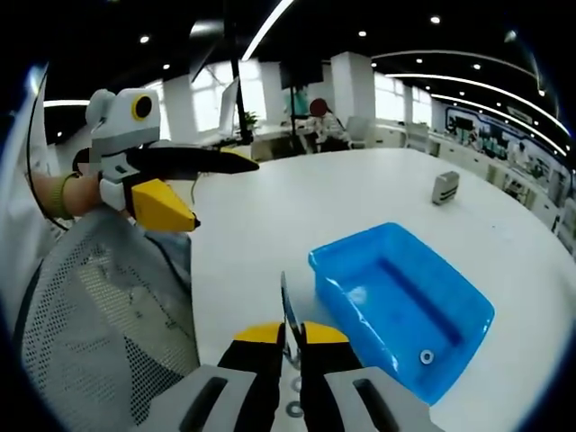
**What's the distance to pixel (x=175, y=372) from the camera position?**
11.9 cm

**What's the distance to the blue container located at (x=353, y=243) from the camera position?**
19.1 cm

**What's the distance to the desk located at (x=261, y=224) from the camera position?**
32.4 cm

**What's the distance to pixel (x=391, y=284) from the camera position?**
19.1 cm

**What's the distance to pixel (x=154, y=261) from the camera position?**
18.6 cm

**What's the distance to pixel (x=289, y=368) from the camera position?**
13.2 cm

